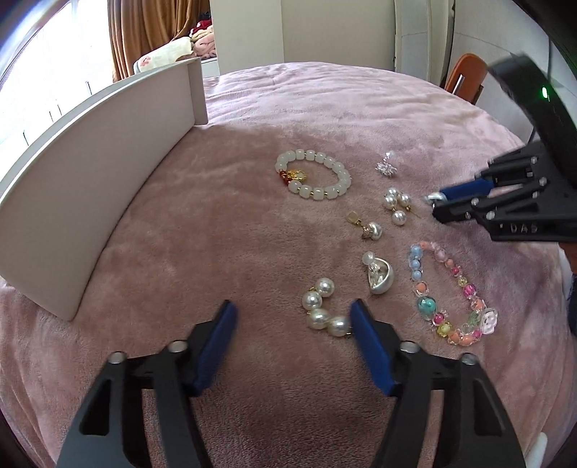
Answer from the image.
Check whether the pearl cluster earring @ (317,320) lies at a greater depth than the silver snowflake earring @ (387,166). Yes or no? No.
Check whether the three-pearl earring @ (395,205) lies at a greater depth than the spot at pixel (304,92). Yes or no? No.
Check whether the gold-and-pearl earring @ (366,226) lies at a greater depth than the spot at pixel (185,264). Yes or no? Yes.
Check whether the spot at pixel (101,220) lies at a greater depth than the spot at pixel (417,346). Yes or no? Yes.
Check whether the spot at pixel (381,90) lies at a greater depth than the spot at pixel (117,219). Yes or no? Yes.
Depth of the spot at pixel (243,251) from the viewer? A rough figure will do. About 135 mm from the camera.
